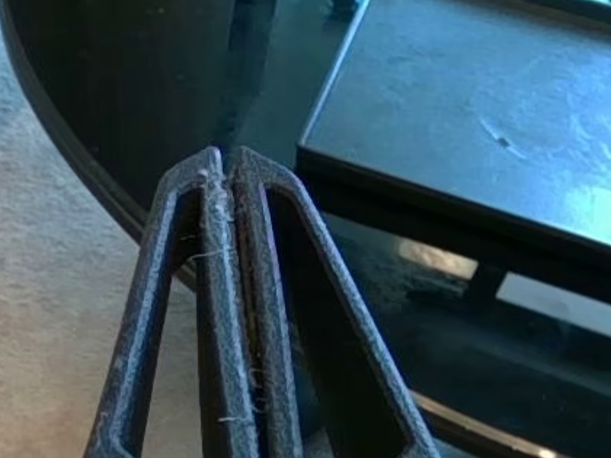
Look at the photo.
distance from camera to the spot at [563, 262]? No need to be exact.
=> 21 in.
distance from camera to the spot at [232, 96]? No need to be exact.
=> 23 in.
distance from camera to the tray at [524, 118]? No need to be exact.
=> 24 in.
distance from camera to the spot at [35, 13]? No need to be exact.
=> 24 in.
